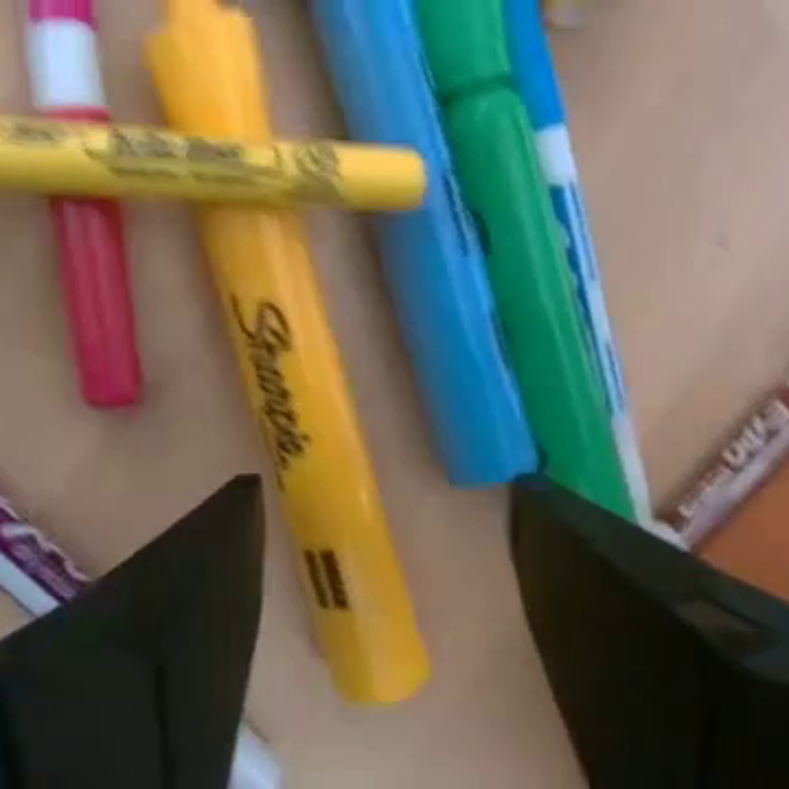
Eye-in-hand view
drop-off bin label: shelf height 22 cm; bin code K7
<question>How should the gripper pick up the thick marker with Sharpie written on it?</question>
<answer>Move the marker on top first, then grip its sides.</answer>
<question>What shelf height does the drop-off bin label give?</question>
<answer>The label gives a shelf height of 22 cm.</answer>
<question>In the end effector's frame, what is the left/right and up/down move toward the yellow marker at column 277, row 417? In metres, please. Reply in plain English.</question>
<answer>Adjust 0.015m to the left and 0.010m up.</answer>
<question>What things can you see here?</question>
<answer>There are several markers in yellow, blue, green, red and other colours, plus two dark gripper fingers.</answer>
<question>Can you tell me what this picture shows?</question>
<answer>A gripper with two dark fingers is held over a light tan surface scattered with colourful markers, some lying across or beside one another.</answer>
